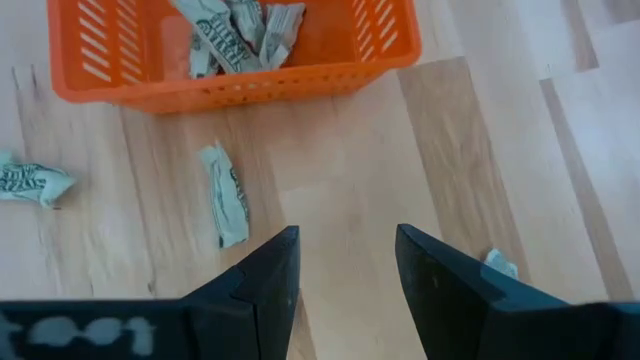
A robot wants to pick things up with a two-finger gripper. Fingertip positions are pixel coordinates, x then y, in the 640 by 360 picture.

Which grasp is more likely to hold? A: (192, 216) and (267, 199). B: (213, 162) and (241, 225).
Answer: A

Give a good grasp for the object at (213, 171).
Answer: [[192, 202], [261, 185]]

